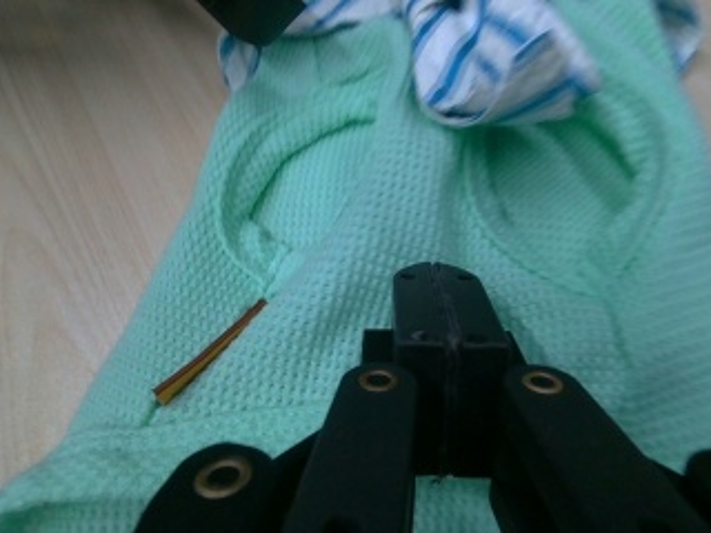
The camera is separated from the brown label at pixel (212,354) by 10.1 centimeters.
Between the point at (258,278) and the point at (707,292), the one closer to the camera is the point at (707,292).
The distance from the camera to the point at (109,61) is 20.3 centimeters.
